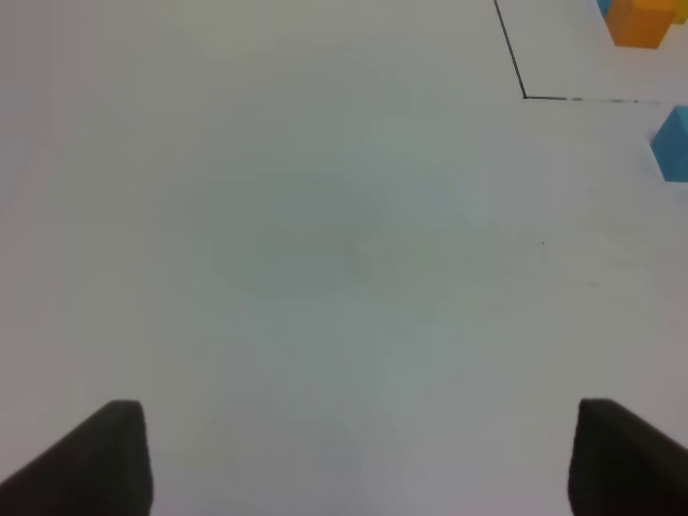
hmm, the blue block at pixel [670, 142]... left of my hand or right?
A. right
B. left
A
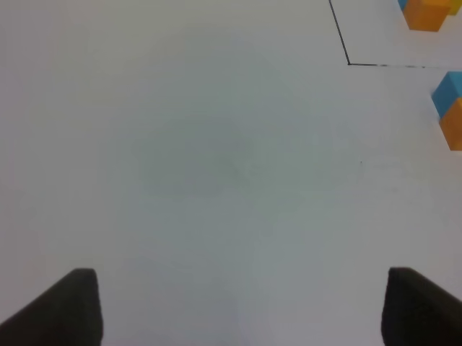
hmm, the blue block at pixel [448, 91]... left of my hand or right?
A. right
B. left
A
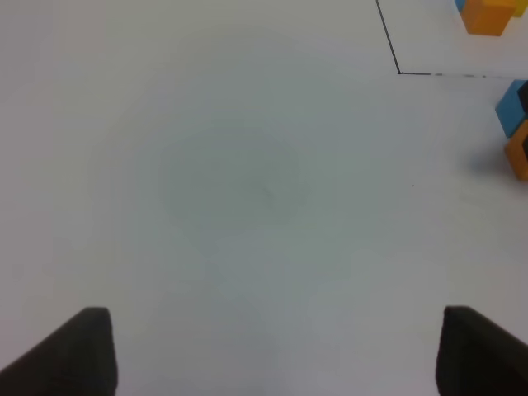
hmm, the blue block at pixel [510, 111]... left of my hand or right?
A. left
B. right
B
